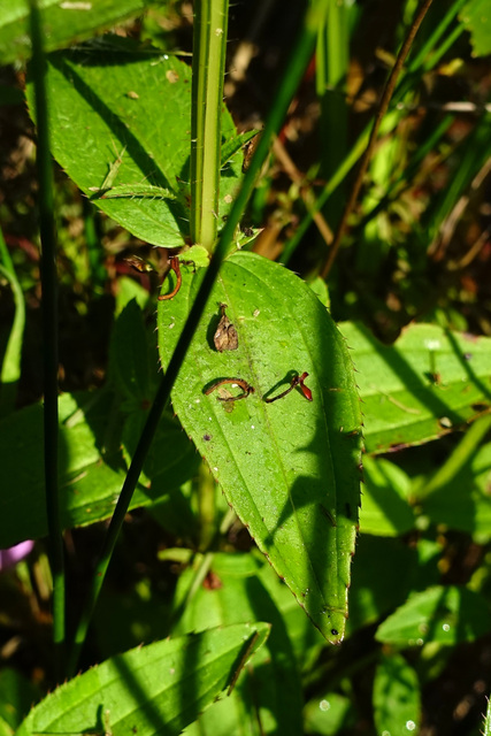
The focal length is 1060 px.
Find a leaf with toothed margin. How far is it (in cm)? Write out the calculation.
Pixel: (282, 435)
Edges: (227, 259), (337, 642)
Span in the image = √((337 − 227)² + (642 − 259)²) = 398 px
Physical span ≈ 5.0 cm
Depth = focal length × physical span ÷ span in the image = 1060 × 5.0 ÷ 398 = 13.3 cm
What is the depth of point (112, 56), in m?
0.157
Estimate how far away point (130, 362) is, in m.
0.156
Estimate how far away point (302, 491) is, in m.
0.131
